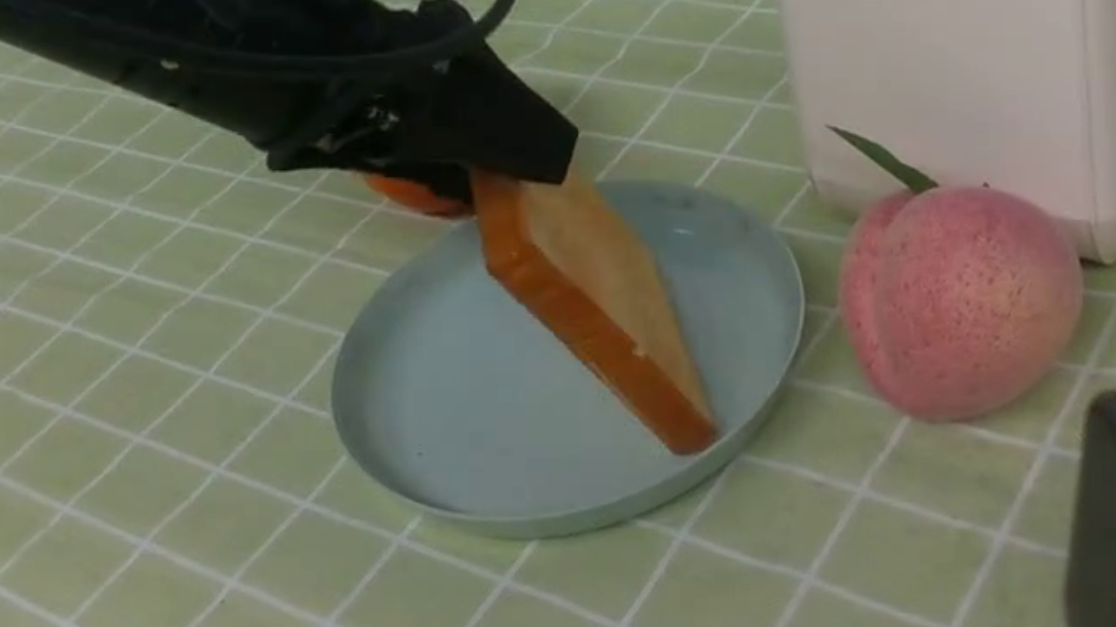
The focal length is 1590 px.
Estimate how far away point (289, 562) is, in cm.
57.6
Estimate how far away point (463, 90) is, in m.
0.52
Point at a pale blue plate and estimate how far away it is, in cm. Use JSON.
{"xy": [491, 432], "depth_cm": 59.8}
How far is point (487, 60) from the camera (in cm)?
52.0
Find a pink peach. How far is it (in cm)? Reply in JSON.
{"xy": [958, 274], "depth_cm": 51.3}
